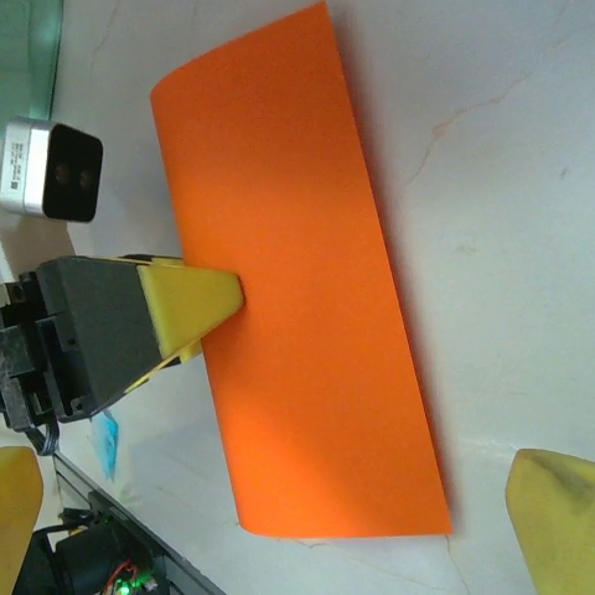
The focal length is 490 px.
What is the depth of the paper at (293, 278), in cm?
19.3
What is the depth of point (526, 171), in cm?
13.9
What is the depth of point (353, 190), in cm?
17.7
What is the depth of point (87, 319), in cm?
17.9
